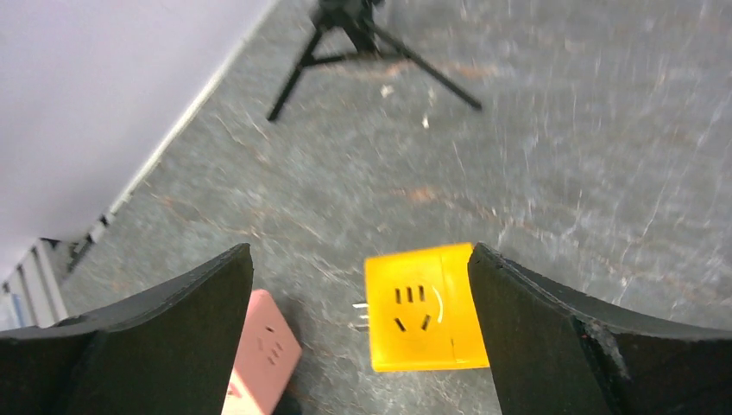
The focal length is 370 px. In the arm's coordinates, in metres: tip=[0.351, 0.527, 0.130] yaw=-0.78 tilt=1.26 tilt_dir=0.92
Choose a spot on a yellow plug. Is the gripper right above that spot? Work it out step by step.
Yellow plug: at (425, 335)
Going straight down, the gripper lands at: (400, 272)
Gap right in the image: about 0.011 m
Gap up in the image: about -0.031 m
Image right, in the arm's axes = (cos(yaw), sin(yaw)) = (cos(-0.78), sin(-0.78)) = (0.711, -0.703)
Image up, in the arm's axes = (-sin(yaw), cos(yaw)) = (0.703, 0.711)
Move = gap right * image right + gap up * image up = 0.011 * (0.711, -0.703) + (-0.031) * (0.703, 0.711) = (-0.014, -0.030) m
Target = tip + move = (0.351, 0.527) + (-0.014, -0.030) = (0.337, 0.497) m
Length of the move = sqrt((-0.014)^2 + (-0.030)^2) = 0.033 m
Lined up (within 0.02 m)? 0.033 >= 0.02, so no
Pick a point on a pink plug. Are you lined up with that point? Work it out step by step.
Pink plug: at (270, 350)
Going straight down, the gripper lands at: (400, 272)
Gap right in the image: about -0.096 m
Gap up in the image: about -0.039 m
Image right, in the arm's axes = (cos(yaw), sin(yaw)) = (cos(-0.78), sin(-0.78)) = (0.711, -0.703)
Image up, in the arm's axes = (-sin(yaw), cos(yaw)) = (0.703, 0.711)
Move = gap right * image right + gap up * image up = -0.096 * (0.711, -0.703) + (-0.039) * (0.703, 0.711) = (-0.096, 0.040) m
Target = tip + move = (0.351, 0.527) + (-0.096, 0.040) = (0.255, 0.567) m
Length of the move = sqrt((-0.096)^2 + 0.040^2) = 0.104 m
Lined up (within 0.02 m)? 0.104 >= 0.02, so no
